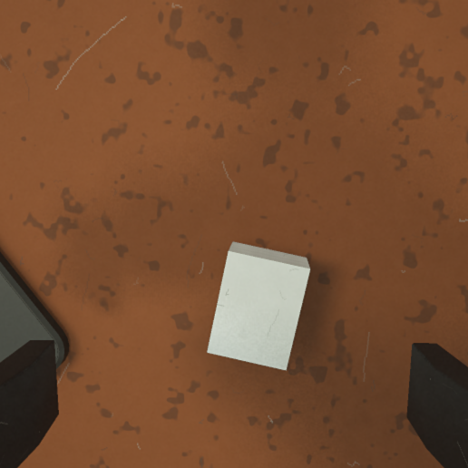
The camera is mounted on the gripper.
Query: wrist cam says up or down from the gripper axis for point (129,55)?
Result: Head up to aim at point (129,55).
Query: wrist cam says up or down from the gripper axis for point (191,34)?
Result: Head up to aim at point (191,34).
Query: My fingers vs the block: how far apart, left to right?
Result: I'd say 0.4 inches to the right.
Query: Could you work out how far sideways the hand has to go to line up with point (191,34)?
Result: Looks like 0.6 inches to the left.
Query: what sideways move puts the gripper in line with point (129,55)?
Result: 1.5 inches to the left to line up with point (129,55).
